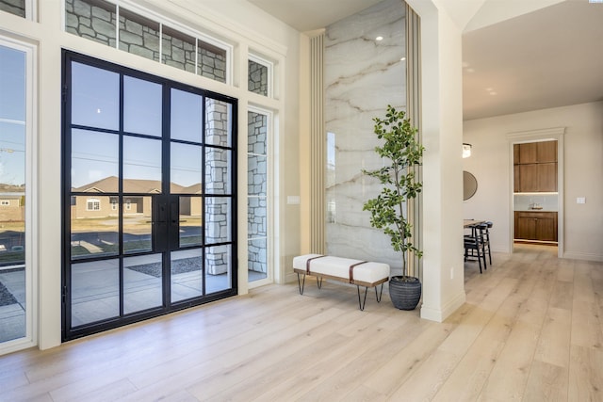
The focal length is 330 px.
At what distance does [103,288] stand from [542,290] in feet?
16.4

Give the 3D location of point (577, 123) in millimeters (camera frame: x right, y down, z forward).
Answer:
(5418, -1519, 6469)

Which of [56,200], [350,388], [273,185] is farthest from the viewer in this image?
[273,185]

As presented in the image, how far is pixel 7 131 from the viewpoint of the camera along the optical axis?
2.42m

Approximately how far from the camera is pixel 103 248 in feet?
9.39

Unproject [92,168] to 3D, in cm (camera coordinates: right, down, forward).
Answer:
(-178, -27, 281)

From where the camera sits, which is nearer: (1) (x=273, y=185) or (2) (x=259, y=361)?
(2) (x=259, y=361)

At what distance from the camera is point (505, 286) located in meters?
4.38

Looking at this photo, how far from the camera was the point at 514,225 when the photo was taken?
9039 millimetres

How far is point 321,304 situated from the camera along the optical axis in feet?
11.8

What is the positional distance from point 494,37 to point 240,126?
316cm

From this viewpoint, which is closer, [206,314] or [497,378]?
[497,378]

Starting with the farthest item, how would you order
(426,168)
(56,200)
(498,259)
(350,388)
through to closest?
(498,259) > (426,168) > (56,200) > (350,388)

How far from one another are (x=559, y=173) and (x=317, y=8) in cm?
588

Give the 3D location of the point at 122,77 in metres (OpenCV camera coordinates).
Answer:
(-1.61, -1.11, 2.95)

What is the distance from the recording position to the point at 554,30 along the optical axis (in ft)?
12.1

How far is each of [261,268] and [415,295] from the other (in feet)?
6.58

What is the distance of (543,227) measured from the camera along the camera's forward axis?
8578 millimetres

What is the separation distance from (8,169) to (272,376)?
7.94 ft

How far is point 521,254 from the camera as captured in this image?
701 cm

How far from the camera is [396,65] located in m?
3.92

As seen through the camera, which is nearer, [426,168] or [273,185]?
[426,168]

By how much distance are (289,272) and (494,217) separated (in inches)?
212
